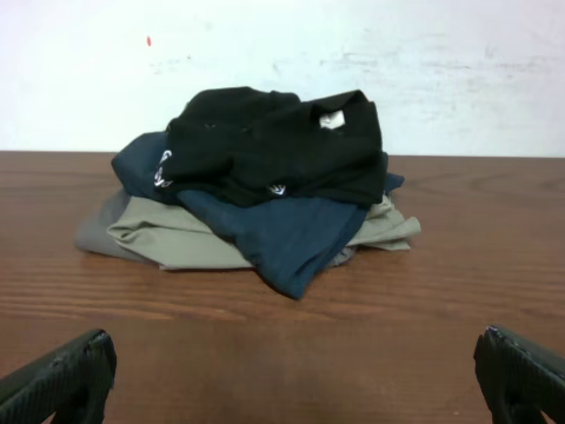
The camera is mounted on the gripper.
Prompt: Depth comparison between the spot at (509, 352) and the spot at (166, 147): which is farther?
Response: The spot at (166, 147).

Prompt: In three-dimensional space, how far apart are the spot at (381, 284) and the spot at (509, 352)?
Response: ~28cm.

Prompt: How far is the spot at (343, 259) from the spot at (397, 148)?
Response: ~30cm.

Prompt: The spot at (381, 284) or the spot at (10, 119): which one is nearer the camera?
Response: The spot at (381, 284).

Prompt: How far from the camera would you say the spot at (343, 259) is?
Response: ~37cm.

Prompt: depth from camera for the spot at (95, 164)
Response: ~59cm.

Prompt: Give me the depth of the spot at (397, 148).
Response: ~61cm.

